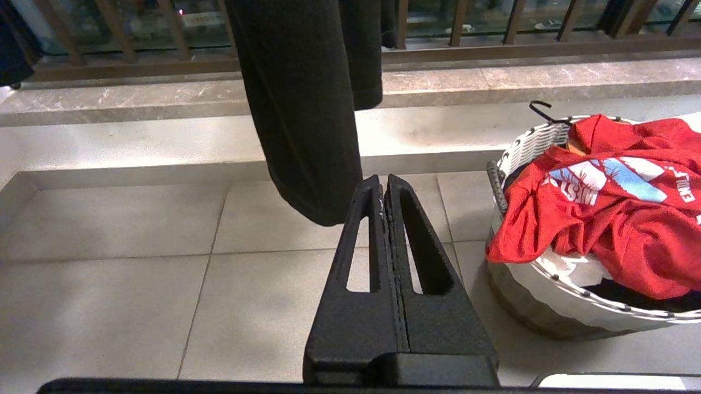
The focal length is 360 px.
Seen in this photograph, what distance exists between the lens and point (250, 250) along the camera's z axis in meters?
0.845

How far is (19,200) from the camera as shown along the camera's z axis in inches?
37.38

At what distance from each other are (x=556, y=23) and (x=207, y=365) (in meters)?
1.066

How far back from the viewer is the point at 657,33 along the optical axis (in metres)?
0.847

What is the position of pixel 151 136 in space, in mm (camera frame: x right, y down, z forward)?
(-510, -156, 910)

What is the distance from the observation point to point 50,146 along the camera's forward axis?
3.064 ft

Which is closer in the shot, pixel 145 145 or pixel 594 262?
pixel 594 262

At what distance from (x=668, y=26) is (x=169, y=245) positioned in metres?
1.278

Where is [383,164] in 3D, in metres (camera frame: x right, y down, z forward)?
(0.082, -0.090, 0.956)

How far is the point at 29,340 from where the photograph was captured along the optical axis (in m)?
0.726

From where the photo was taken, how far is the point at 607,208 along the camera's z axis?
1.544 feet

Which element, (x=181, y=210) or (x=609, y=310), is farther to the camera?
(x=181, y=210)

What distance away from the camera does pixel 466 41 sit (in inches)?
33.20

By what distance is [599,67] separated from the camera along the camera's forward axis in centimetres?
85.4

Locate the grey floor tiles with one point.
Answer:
(109, 230)

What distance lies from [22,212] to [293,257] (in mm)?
755

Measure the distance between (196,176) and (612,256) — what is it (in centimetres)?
92.7
